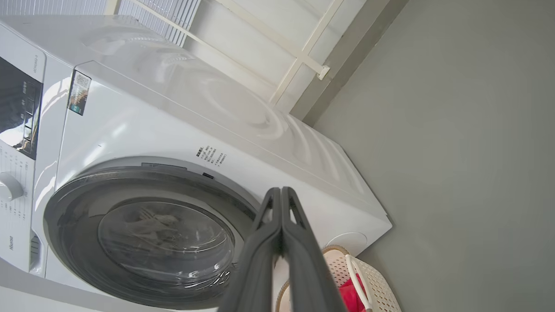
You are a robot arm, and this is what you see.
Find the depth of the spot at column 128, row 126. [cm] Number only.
38.9
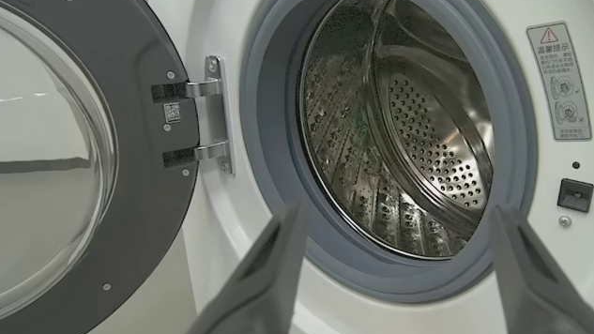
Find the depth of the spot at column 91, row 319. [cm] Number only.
56.8
